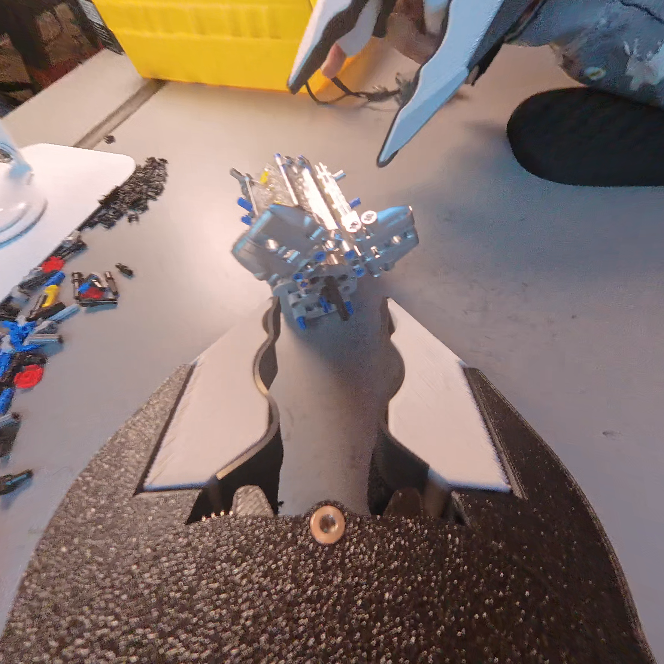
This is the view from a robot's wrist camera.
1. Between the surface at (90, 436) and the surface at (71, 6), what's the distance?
Approximately 98.2 inches.
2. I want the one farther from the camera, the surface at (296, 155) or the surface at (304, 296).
That would be the surface at (296, 155).
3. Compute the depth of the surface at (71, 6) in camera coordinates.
Roughly 60.8 inches from the viewpoint.
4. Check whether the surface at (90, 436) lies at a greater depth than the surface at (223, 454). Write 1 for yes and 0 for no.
1
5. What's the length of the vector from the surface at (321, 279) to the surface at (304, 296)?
The distance is about 0.6 inches.
